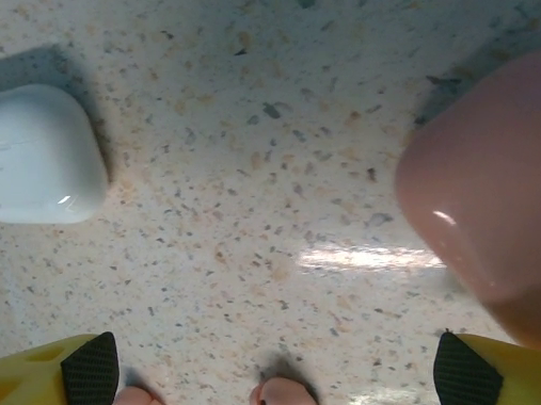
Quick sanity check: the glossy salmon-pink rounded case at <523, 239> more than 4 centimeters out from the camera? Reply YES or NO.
YES
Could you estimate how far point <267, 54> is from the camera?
I'd say 10.0 centimeters.
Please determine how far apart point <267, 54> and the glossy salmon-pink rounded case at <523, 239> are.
I'd say 6.8 centimeters.
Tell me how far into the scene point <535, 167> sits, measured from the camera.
Looks like 7.2 centimeters.
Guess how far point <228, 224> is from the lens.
12.6 centimeters.
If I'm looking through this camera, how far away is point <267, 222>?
The depth is 12.0 centimeters.
